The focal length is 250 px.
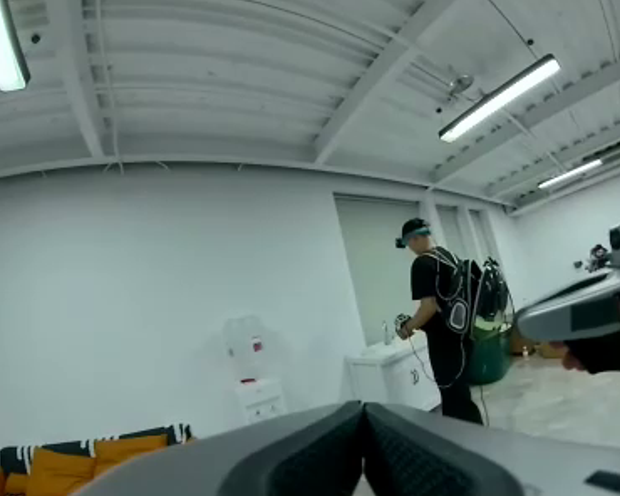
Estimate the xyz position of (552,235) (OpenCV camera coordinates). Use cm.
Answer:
(511.4, -42.8, 393.6)

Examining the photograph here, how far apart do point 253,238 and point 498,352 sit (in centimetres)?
309.1

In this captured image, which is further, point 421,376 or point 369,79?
point 421,376

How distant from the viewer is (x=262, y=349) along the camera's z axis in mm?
1826

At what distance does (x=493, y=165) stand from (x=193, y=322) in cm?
464.0

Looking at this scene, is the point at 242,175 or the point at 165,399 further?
the point at 242,175

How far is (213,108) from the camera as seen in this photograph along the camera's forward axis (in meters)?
2.016

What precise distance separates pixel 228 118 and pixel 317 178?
1.153 m

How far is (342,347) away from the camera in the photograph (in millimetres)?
2325

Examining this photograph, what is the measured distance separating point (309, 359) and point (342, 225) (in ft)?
5.110

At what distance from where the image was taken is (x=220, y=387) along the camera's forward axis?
6.055ft

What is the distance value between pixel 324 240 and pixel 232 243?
920 mm

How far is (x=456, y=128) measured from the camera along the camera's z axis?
202.8 cm

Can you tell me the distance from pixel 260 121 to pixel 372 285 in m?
2.068

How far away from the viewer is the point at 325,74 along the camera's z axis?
185.2 centimetres

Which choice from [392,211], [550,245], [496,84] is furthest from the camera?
[550,245]

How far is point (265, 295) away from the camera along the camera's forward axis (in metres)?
2.246

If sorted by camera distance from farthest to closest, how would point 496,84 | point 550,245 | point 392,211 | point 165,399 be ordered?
point 550,245 > point 392,211 > point 496,84 > point 165,399

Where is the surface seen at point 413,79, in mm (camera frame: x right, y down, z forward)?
(827, -1504, 1908)

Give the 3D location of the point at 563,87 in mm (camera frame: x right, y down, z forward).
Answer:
(2653, -1927, 1726)

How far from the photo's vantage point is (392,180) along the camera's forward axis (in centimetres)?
340.3

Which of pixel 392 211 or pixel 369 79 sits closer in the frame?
pixel 369 79

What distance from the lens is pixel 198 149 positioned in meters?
2.229
